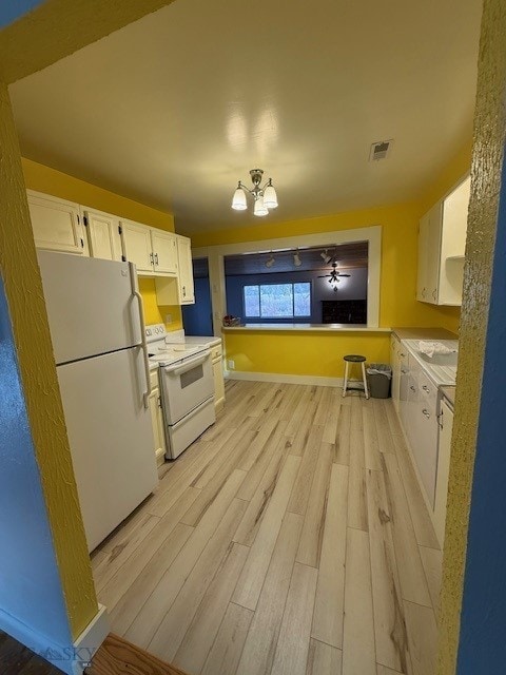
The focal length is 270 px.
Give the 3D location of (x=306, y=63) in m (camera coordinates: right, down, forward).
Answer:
(0.24, -1.25, 1.25)

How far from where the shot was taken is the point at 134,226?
2.47 m

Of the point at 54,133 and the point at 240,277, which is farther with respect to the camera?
the point at 240,277

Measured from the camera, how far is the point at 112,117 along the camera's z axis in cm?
154

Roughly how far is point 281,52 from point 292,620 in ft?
8.09

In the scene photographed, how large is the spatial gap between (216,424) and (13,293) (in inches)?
98.4

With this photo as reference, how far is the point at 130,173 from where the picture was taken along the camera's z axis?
2215 millimetres

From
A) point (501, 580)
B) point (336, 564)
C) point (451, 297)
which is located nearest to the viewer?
point (501, 580)

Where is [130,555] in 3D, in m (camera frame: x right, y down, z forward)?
(-0.69, 1.23, 1.54)

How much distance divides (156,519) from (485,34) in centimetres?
239

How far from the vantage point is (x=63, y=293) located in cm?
135

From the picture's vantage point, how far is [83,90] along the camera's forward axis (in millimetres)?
1328

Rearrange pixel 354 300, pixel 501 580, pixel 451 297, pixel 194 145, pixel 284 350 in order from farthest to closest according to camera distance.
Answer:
pixel 354 300 → pixel 284 350 → pixel 451 297 → pixel 194 145 → pixel 501 580

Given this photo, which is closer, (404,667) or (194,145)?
(404,667)

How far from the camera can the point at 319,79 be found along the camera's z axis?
4.42ft

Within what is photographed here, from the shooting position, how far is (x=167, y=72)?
126 cm

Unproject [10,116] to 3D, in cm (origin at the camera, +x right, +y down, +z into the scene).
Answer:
(-73, -66, 82)

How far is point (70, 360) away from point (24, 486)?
61 cm

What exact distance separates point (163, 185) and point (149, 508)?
8.61 feet

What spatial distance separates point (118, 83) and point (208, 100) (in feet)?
1.41

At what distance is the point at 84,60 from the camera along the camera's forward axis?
3.81 ft

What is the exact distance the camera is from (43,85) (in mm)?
1276

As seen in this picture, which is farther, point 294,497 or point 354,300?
point 354,300
